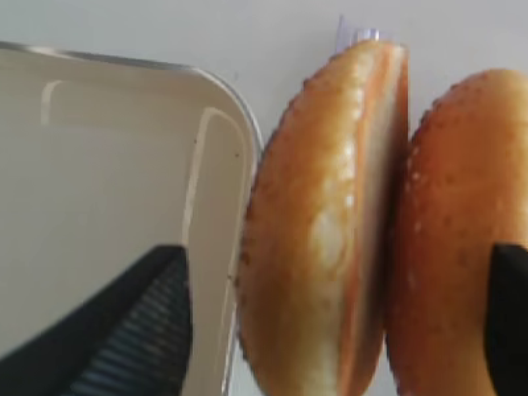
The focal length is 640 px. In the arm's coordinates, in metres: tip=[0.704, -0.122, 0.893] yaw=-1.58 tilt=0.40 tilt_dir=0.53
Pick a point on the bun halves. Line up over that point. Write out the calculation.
Bun halves: pixel (403, 254)
Where the gripper would land: (340, 284)
Error right in the picture ≈ 0.010 m
Error up in the picture ≈ 0.004 m
Picture right, in the arm's axes = (cos(yaw), sin(yaw)) = (cos(-1.58), sin(-1.58)) = (-0.009, -1.000)
Picture up, in the arm's axes = (-sin(yaw), cos(yaw)) = (1.000, -0.009)
Move = error right * picture right + error up * picture up = 0.010 * (-0.009, -1.000) + 0.004 * (1.000, -0.009) = (0.004, -0.010) m
New position = tip + move = (0.704, -0.122) + (0.004, -0.010) = (0.708, -0.132) m
Length of the move = sqrt(0.004^2 + (-0.010)^2) = 0.011 m
Lined up before the move (within 0.02 m)? 0.011 < 0.02, so yes
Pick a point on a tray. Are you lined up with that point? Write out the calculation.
Tray: pixel (60, 203)
Where the gripper would land: (340, 284)
Error right in the picture ≈ -0.124 m
Error up in the picture ≈ 0.003 m
Picture right, in the arm's axes = (cos(yaw), sin(yaw)) = (cos(-1.58), sin(-1.58)) = (-0.009, -1.000)
Picture up, in the arm's axes = (-sin(yaw), cos(yaw)) = (1.000, -0.009)
Move = error right * picture right + error up * picture up = -0.124 * (-0.009, -1.000) + 0.003 * (1.000, -0.009) = (0.004, 0.124) m
New position = tip + move = (0.704, -0.122) + (0.004, 0.124) = (0.708, 0.002) m
Length of the move = sqrt(0.004^2 + 0.124^2) = 0.124 m
Lined up (within 0.02 m)? 0.124 >= 0.02, so no
